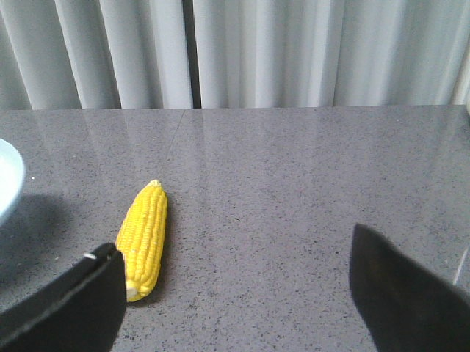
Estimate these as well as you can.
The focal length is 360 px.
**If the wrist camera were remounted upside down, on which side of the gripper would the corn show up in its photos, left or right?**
right

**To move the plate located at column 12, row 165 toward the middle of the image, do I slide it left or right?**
right

